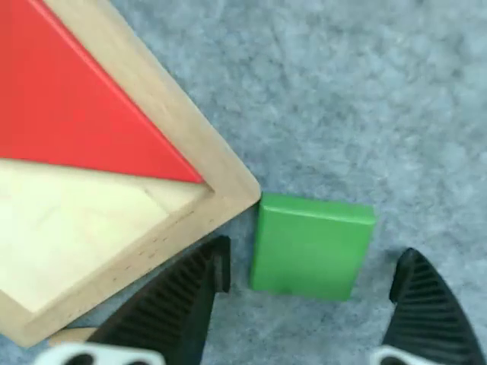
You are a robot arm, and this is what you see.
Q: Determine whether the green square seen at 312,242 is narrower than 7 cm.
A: Yes.
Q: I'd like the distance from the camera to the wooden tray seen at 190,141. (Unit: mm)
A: Somewhere near 96 mm.
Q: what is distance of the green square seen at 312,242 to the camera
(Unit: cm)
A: It's roughly 10.9 cm from the lens.
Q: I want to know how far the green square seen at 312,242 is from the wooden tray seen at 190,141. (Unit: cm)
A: Roughly 5.0 cm.
